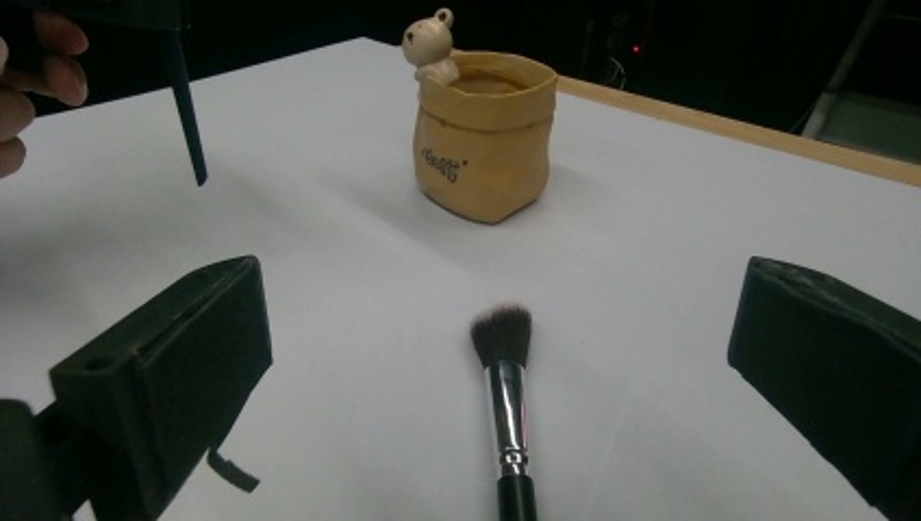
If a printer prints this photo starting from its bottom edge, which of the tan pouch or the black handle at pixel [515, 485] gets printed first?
the black handle
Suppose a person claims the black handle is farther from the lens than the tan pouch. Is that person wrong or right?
wrong
